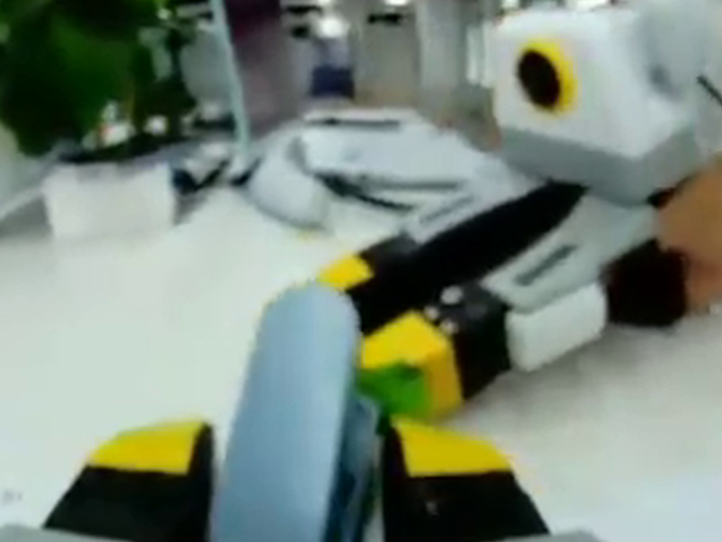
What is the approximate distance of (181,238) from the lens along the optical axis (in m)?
0.315

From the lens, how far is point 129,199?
0.309 m

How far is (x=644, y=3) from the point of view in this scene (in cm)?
12.4

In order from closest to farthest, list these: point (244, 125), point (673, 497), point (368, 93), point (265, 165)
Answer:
1. point (673, 497)
2. point (265, 165)
3. point (244, 125)
4. point (368, 93)

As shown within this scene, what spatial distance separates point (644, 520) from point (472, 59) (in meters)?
6.265

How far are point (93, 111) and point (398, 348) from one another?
285 millimetres

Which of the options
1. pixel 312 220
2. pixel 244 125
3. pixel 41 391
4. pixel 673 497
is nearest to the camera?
pixel 673 497

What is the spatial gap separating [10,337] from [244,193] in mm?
266

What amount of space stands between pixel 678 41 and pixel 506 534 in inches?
6.04

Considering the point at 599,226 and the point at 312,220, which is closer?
the point at 599,226

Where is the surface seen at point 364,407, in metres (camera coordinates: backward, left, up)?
(-0.121, -0.001, -0.035)

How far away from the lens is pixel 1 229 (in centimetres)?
33.4

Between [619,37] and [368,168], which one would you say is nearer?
[619,37]

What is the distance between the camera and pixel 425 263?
177 mm

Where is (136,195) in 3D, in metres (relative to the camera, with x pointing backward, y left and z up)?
(-0.309, 0.157, 0.050)

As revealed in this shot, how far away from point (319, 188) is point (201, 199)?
13.8 centimetres

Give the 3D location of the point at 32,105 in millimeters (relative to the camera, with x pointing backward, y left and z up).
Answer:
(-265, 229, 109)

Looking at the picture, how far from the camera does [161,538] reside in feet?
0.215

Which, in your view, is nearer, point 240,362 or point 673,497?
point 673,497

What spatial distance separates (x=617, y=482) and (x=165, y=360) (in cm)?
16.4

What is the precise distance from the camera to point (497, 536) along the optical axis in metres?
0.072

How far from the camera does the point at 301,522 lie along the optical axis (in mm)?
71

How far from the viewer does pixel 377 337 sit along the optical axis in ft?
0.447
